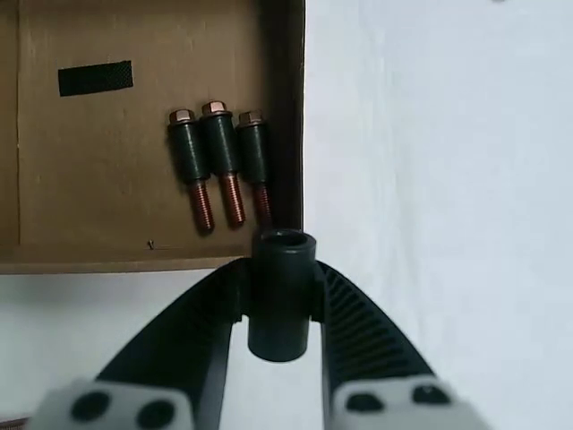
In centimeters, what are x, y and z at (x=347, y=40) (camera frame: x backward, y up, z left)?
(-25.6, 11.0, -3.4)

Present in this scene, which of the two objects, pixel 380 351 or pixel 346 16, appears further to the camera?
pixel 346 16

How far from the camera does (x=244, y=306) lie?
13.1cm

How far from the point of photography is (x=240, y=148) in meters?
0.248

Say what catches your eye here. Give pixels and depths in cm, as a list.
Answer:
- cardboard box (107, 205): 25.8 cm

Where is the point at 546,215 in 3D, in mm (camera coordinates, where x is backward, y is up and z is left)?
(-249, 0, -155)

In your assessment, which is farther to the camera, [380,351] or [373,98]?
[373,98]

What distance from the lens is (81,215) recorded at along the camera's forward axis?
0.259 m

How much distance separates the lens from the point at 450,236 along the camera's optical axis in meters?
0.250

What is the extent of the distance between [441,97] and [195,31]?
16.0 centimetres

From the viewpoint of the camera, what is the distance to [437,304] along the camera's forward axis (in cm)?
24.9

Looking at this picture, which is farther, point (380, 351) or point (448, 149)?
point (448, 149)

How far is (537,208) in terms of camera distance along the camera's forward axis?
249mm

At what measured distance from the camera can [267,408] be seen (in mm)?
251

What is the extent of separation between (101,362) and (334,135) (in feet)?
0.674

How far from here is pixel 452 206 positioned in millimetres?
251

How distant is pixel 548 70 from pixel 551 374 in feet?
0.615

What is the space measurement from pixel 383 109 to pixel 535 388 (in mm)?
194
